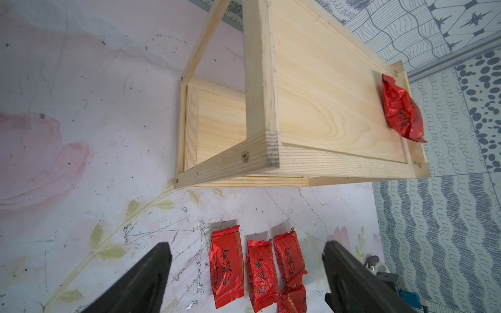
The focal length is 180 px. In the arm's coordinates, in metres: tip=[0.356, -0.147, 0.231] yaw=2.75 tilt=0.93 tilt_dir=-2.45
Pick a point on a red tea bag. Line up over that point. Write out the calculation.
Red tea bag: pixel (227, 258)
Where the gripper would land: (171, 228)
Gap right in the image ≈ 0.085 m
Gap up in the image ≈ -0.044 m
Image right, in the arm's axes = (cos(yaw), sin(yaw)) = (cos(2.75), sin(2.75)) = (-0.924, 0.382)
Image up, in the arm's axes = (-sin(yaw), cos(yaw)) = (-0.382, -0.924)
Move = gap right × image right + gap up × image up = 0.085 × (-0.924, 0.382) + (-0.044) × (-0.382, -0.924) = (-0.062, 0.073) m
New position = tip + move = (0.356, -0.147) + (-0.062, 0.073) = (0.294, -0.074) m
Distance to move = √((-0.062)² + 0.073²) = 0.096 m
Lined up before the move (within 0.02 m)? 0.096 ≥ 0.02, so no
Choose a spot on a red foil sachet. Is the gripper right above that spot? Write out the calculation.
Red foil sachet: pixel (402, 113)
Where the gripper would land: (171, 228)
Gap right in the image ≈ 0.231 m
Gap up in the image ≈ 0.138 m
Image right, in the arm's axes = (cos(yaw), sin(yaw)) = (cos(2.75), sin(2.75)) = (-0.924, 0.382)
Image up, in the arm's axes = (-sin(yaw), cos(yaw)) = (-0.382, -0.924)
Move = gap right × image right + gap up × image up = 0.231 × (-0.924, 0.382) + 0.138 × (-0.382, -0.924) = (-0.266, -0.039) m
New position = tip + move = (0.356, -0.147) + (-0.266, -0.039) = (0.090, -0.186) m
Distance to move = √((-0.266)² + (-0.039)²) = 0.269 m
Lined up (within 0.02 m)? 0.269 ≥ 0.02, so no
